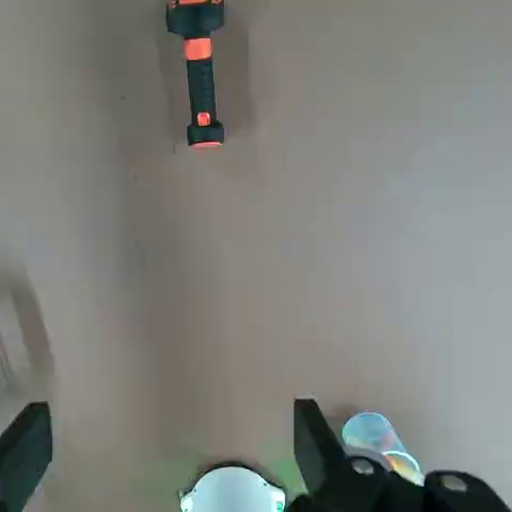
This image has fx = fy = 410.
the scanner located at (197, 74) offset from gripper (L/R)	6 mm to the right
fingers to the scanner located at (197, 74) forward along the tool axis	369 mm
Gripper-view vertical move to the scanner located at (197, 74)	up
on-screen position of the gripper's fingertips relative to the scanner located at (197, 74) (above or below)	below
